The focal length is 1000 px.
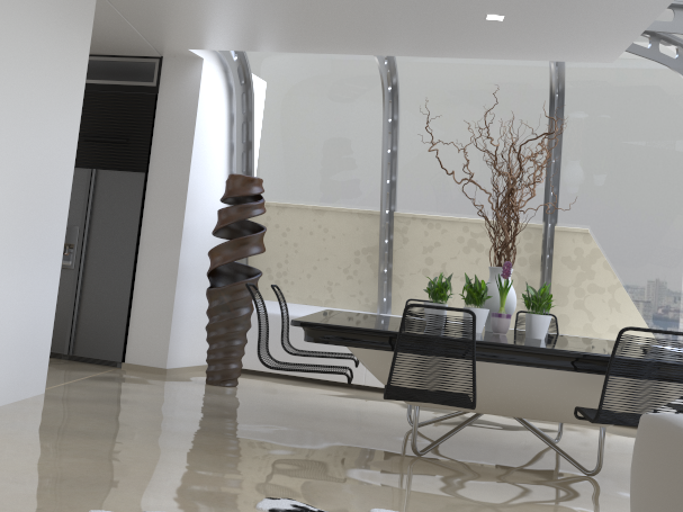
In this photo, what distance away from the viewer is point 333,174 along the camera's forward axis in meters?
9.89

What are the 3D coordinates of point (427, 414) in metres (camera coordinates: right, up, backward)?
(0.69, -1.28, -8.18)

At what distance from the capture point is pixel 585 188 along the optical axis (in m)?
9.16

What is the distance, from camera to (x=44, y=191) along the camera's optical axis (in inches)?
256

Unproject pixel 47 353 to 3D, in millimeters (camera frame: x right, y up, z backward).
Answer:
(-2039, -677, -6969)

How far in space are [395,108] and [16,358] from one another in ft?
14.9

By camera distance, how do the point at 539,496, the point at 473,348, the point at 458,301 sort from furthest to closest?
the point at 458,301, the point at 539,496, the point at 473,348

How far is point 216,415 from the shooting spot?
6.82 meters

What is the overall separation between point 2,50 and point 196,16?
89.6 inches

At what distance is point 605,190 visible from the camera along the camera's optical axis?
9111mm

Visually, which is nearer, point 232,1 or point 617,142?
point 232,1

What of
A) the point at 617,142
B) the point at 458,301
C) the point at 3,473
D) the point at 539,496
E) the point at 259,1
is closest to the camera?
the point at 3,473

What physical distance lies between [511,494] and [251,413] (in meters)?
2.46

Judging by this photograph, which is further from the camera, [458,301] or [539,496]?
[458,301]

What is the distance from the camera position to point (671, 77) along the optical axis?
8.58m

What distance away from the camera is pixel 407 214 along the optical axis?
31.7 ft

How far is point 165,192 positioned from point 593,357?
5112 millimetres

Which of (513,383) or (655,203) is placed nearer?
(513,383)

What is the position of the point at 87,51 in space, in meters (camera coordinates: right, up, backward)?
(-1.81, 1.46, -7.03)

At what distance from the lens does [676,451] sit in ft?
3.66

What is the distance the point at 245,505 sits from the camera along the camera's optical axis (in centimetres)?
426

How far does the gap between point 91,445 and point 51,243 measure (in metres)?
1.96

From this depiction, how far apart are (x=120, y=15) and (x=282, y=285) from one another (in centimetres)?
348
